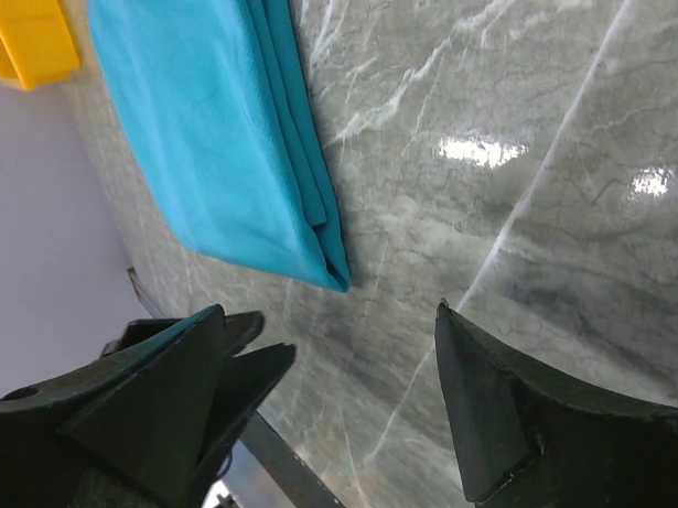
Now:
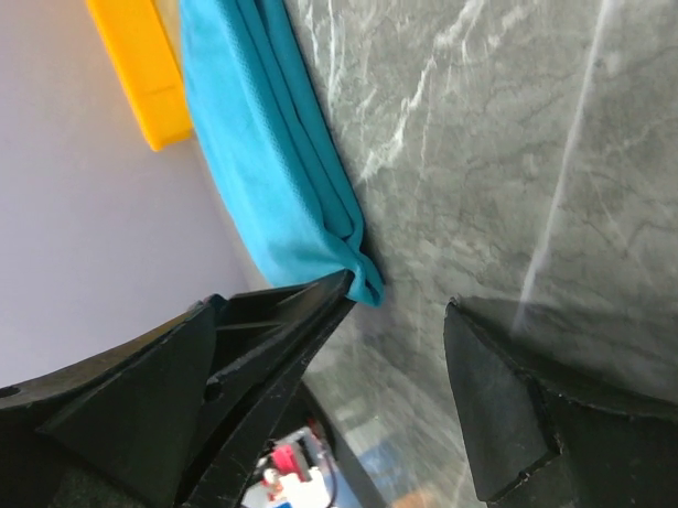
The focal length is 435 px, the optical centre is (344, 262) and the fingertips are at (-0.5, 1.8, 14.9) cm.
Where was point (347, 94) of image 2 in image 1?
[338, 57]
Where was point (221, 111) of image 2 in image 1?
[169, 70]
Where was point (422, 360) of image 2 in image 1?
[376, 305]
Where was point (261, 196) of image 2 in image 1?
[214, 167]
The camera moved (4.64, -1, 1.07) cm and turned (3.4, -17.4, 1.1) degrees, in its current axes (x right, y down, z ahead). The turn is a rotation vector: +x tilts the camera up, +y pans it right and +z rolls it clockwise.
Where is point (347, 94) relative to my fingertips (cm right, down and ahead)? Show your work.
In image 1: (338, 57)
Lens distortion: small
With the camera's turn undone = (338, 57) rotated by (-3.4, 17.4, -1.1) degrees = (468, 79)
Parallax in x = 468 - 347 = 121 px
Pixels from centre = 468 - 344 = 124 px
Depth = (focal length × move right - pixels from centre × move ahead) / parallax = (435 × 4.64 - 124 × 1.07) / 121 = (2018.4 - 132.68) / 121 = 1885.72 / 121 = 15.6 cm
Right of the camera = (x - centre x) × depth / focal length = (347 - 344) × 15.6 / 435 = 0.1 cm
Down from the camera = (y - centre y) × depth / focal length = (94 - 262) × 15.6 / 435 = -6.0 cm
From the fingertips = (right, down, depth) - fingertips = (0.1, -6.0, 15.6) - (-0.5, 1.8, 14.9) = (0.6, -7.8, 0.7) cm
If I closed now, would that point be between the fingertips? no
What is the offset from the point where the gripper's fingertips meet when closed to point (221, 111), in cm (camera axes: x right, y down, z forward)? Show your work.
In image 1: (169, 70)
Lens distortion: small
With the camera's turn undone = (169, 70) rotated by (-3.4, 17.4, -1.1) degrees = (309, 114)
Parallax in x = 309 - 221 = 88 px
Pixels from centre = 309 - 344 = -35 px
Depth = (focal length × move right - pixels from centre × move ahead) / parallax = (435 × 4.64 - (-35) × 1.07) / 88 = (2018.4 - (-37.45)) / 88 = 2055.85 / 88 = 23.4 cm
Right of the camera = (x - centre x) × depth / focal length = (221 - 344) × 23.4 / 435 = -6.6 cm
Down from the camera = (y - centre y) × depth / focal length = (111 - 262) × 23.4 / 435 = -8.1 cm
From the fingertips = (right, down, depth) - fingertips = (-6.6, -8.1, 23.4) - (-0.5, 1.8, 14.9) = (-6.1, -9.9, 8.5) cm
If I closed now, would that point be between the fingertips? no
